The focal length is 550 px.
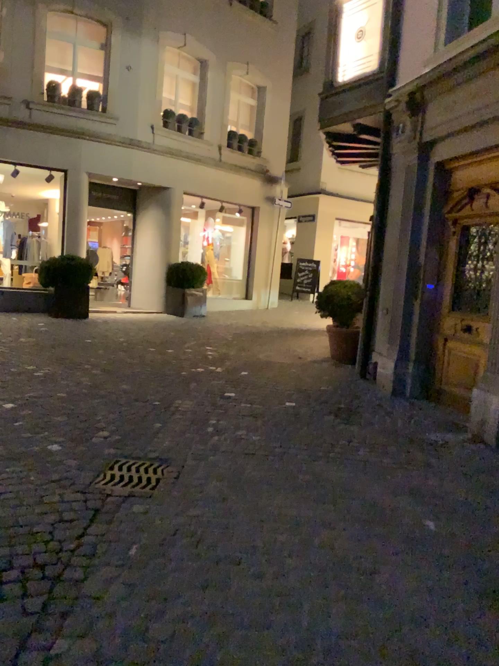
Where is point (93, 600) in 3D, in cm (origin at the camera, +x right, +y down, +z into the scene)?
(-59, 104, 208)

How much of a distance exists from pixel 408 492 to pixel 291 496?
0.72m

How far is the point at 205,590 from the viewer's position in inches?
85.2

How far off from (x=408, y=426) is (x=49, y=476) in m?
2.91

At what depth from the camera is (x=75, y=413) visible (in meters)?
4.25

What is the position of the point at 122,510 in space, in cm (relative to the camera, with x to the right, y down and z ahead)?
(-65, 95, 281)

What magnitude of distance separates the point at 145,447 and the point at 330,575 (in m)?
1.80

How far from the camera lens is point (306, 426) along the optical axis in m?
4.44

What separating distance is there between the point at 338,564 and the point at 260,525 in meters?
0.47

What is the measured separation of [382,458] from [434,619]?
1777 mm

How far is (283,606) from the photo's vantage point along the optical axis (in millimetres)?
2088

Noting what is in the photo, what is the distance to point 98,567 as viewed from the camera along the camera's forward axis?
2291 mm

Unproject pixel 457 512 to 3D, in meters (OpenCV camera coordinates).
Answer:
(1.14, 1.02, 2.98)

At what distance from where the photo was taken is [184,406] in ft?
15.4

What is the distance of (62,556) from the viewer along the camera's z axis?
2.35 metres

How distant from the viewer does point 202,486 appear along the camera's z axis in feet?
10.4

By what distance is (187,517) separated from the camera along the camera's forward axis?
2.77 metres
